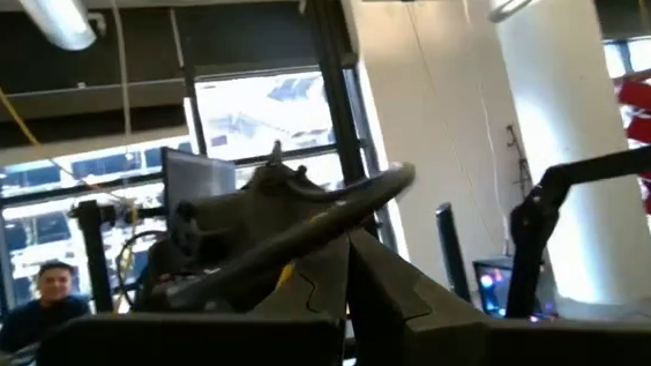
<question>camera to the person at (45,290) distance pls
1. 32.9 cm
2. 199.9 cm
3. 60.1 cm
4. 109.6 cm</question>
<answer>2.</answer>
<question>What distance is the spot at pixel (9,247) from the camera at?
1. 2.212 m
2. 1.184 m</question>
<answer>1.</answer>
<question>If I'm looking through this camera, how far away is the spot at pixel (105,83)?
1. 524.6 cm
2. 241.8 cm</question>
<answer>2.</answer>
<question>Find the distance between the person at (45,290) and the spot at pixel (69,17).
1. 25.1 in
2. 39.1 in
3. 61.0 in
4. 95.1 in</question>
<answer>3.</answer>
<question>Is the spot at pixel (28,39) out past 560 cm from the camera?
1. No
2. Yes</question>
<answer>1.</answer>
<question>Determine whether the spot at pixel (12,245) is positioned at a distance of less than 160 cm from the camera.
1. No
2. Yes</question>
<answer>1.</answer>
